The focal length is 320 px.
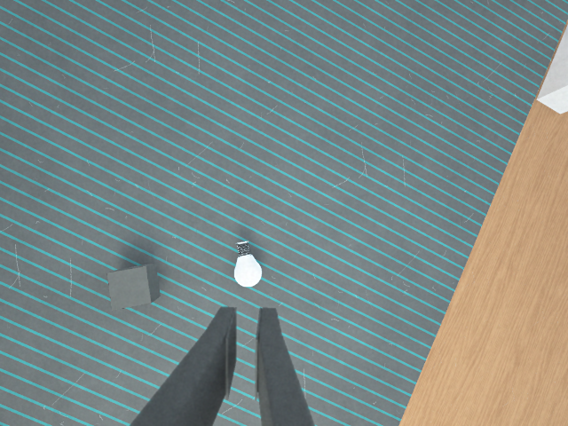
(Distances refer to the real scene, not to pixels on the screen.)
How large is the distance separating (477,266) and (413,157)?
104.6 cm

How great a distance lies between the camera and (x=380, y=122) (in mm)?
353

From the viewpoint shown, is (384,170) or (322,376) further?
(384,170)

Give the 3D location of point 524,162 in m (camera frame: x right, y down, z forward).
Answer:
(0.943, -0.196, 1.244)

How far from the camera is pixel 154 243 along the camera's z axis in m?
0.312

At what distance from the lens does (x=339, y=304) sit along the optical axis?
0.332 metres

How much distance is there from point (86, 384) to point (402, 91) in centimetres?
43.8

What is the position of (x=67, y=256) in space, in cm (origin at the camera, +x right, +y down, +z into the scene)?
(-20.4, 4.1, 30.0)

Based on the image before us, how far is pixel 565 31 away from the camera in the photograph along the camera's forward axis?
1302 mm

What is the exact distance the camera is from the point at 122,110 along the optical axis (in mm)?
316

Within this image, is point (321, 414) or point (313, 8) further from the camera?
point (313, 8)

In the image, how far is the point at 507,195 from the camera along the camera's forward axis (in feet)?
4.014

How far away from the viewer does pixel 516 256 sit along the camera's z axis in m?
1.211

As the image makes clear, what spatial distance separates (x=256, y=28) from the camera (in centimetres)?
34.1

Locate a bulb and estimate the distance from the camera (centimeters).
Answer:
[247, 266], 29.8 centimeters

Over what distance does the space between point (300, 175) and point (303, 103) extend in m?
0.078

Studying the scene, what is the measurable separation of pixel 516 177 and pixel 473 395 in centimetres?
83.2

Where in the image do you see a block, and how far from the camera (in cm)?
(133, 286), 27.6 cm
